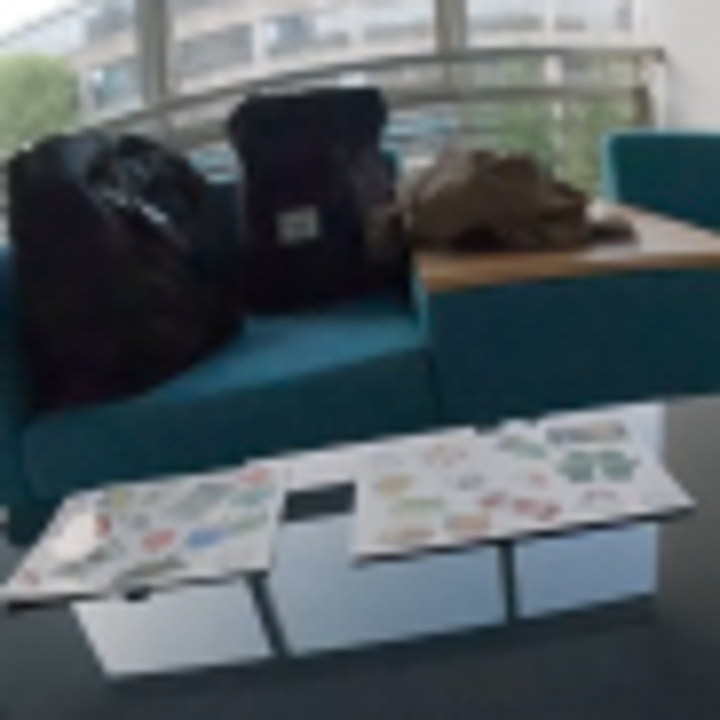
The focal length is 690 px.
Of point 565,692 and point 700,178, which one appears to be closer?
point 565,692

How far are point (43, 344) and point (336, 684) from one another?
782mm

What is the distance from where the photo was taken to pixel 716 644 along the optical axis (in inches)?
10.51

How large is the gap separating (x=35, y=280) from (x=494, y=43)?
2428 mm

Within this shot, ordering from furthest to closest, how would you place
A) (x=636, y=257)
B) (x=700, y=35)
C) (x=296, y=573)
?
(x=700, y=35), (x=636, y=257), (x=296, y=573)

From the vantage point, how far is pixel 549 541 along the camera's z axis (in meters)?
0.375

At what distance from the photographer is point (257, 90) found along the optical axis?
2.755 meters

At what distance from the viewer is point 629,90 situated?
265.7 cm

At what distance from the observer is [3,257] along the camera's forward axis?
3.048ft

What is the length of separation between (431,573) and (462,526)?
0.156ft

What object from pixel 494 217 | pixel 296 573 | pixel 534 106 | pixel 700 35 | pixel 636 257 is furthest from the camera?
pixel 534 106

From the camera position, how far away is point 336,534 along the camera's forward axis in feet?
1.396

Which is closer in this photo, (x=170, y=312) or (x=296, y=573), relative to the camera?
(x=296, y=573)

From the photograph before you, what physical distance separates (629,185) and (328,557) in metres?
1.260

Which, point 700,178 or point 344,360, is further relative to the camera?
point 700,178

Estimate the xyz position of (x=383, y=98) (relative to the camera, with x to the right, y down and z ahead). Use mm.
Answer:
(26, -525, 1320)

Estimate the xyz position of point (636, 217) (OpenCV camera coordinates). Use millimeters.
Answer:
(489, -278, 1183)

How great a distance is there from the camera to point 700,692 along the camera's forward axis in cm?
24.2

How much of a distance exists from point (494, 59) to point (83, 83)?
5.977 ft

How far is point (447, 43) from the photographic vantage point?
107.50 inches

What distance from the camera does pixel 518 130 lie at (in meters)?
2.750

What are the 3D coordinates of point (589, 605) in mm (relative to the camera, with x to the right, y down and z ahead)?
(112, 121, 315)

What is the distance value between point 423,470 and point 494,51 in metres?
2.598
